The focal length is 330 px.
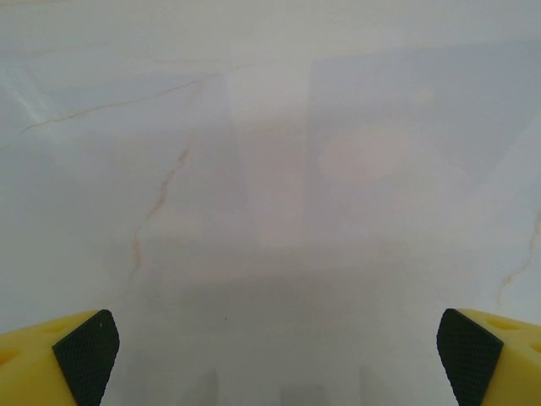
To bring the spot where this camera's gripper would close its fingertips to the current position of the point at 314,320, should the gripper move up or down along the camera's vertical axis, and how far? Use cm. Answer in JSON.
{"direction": "down", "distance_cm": 1.9}

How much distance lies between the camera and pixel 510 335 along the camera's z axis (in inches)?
2.84

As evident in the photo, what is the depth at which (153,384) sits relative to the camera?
142 millimetres

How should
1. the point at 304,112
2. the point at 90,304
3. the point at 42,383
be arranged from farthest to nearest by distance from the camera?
1. the point at 304,112
2. the point at 90,304
3. the point at 42,383

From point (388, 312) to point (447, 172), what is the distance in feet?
0.305

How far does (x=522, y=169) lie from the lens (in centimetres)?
19.1

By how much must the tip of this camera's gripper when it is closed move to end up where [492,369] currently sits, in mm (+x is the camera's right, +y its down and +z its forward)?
(47, 1, -22)

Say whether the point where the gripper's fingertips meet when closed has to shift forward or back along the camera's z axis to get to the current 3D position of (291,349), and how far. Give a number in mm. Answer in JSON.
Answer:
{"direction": "forward", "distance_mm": 53}

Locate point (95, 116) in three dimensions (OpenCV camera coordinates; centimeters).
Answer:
(-12.5, -6.2, 23.7)

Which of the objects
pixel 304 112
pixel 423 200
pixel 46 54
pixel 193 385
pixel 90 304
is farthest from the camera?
pixel 46 54

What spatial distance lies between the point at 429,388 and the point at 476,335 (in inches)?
2.99

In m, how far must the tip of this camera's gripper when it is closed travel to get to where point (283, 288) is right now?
0.068

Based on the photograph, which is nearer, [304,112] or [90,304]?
[90,304]

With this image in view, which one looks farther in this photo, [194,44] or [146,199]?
[194,44]

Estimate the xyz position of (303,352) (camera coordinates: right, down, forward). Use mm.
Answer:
(14, 66, 145)

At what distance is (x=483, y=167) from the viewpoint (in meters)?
0.193

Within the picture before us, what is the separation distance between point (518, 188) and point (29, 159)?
0.990 feet

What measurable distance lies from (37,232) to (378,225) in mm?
190

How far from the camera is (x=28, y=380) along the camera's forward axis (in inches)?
2.47

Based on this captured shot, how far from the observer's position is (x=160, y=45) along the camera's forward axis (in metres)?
0.280

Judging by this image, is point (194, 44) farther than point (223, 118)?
Yes

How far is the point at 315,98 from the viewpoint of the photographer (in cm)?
23.2

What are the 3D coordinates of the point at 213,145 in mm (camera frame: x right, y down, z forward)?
(-37, -36, 213)

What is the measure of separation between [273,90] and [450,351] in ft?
0.649

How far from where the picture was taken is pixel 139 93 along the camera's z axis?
0.247m

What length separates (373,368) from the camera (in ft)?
0.461

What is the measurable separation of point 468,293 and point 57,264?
208 mm
